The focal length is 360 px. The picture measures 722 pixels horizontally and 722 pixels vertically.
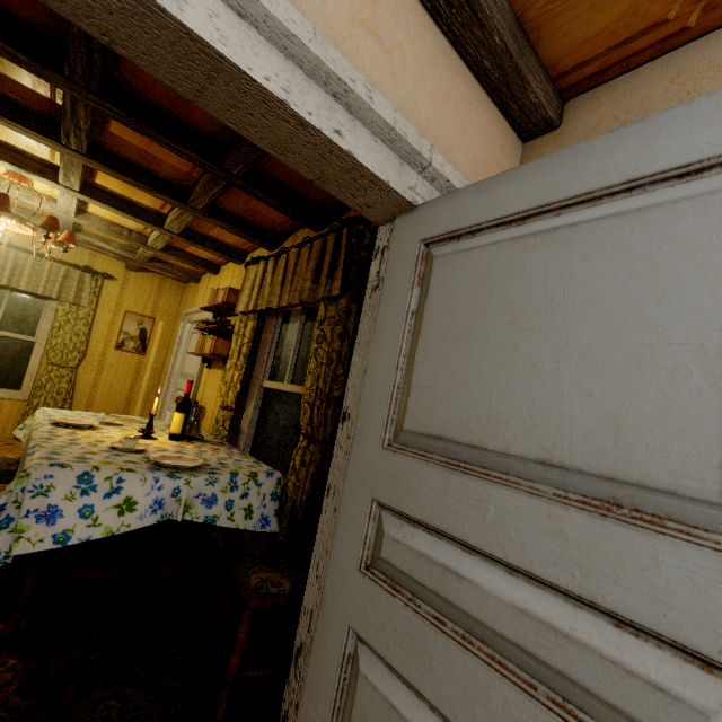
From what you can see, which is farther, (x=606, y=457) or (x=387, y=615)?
(x=387, y=615)

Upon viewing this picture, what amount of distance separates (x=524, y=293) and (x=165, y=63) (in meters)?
1.04

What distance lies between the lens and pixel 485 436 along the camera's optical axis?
878 millimetres

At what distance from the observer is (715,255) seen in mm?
638

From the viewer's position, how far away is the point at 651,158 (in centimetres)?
75

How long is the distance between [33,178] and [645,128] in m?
4.39

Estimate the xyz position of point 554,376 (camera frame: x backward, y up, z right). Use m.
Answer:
(-0.79, -0.03, 0.42)

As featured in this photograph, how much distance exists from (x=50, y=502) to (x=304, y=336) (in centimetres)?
186

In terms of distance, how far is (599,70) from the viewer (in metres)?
1.47

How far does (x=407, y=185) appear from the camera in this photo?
1232 mm

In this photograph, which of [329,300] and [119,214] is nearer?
[329,300]

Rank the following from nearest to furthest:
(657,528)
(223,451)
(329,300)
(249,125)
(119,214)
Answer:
1. (657,528)
2. (249,125)
3. (329,300)
4. (223,451)
5. (119,214)

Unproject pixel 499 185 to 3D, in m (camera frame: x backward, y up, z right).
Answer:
(-1.02, 0.50, 0.39)

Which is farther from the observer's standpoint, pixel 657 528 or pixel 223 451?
pixel 223 451

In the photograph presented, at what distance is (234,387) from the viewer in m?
3.29

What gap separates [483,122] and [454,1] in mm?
419

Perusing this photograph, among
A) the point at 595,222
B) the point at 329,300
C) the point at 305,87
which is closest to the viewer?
the point at 595,222

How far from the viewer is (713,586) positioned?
0.55 meters

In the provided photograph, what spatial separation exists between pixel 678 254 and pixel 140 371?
21.9ft

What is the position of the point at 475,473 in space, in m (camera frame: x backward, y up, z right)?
(-0.89, -0.28, 0.28)

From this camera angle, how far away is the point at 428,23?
128 cm

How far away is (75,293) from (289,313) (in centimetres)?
395

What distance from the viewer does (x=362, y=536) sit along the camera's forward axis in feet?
3.59
